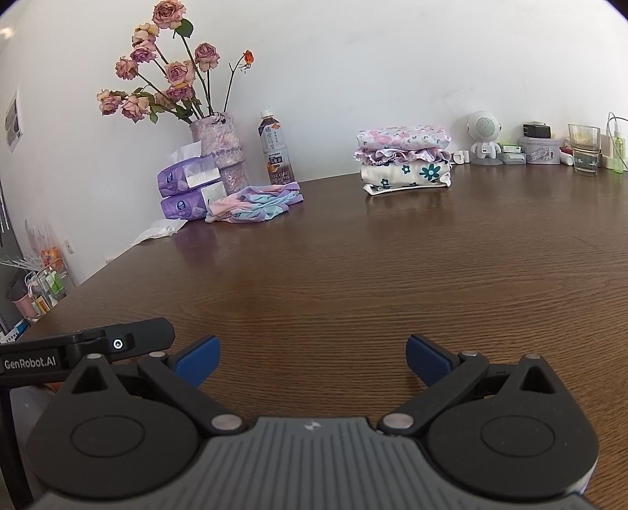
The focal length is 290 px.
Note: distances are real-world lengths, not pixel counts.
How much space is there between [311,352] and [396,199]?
13.14 inches

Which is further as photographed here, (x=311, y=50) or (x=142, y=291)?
(x=311, y=50)

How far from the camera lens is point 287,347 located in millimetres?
198

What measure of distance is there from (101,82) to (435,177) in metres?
1.259

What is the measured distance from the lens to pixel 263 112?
0.675 m

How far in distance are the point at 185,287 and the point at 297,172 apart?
0.555 m

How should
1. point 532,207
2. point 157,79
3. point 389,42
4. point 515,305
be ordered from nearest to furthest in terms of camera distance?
point 515,305
point 532,207
point 389,42
point 157,79

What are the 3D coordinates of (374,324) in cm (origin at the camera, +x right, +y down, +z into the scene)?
(4.2, 4.1, 19.9)

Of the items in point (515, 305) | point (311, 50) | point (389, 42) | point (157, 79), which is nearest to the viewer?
point (515, 305)

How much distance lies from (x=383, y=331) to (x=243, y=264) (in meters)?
0.212

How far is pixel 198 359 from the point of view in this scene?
101mm

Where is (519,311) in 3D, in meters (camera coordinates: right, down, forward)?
(0.143, 0.032, 0.166)

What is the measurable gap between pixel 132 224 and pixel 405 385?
48.43 inches

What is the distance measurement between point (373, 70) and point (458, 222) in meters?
0.526

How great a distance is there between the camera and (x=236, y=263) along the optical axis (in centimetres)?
35.4

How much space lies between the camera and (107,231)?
3.636ft

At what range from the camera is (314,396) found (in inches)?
6.06

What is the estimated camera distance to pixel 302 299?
0.815 feet

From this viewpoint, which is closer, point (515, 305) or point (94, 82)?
point (515, 305)

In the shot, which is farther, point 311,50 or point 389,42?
point 311,50

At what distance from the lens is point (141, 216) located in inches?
39.57

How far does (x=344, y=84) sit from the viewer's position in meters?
0.645

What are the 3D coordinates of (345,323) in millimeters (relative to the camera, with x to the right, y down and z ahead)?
(22, 42, 207)
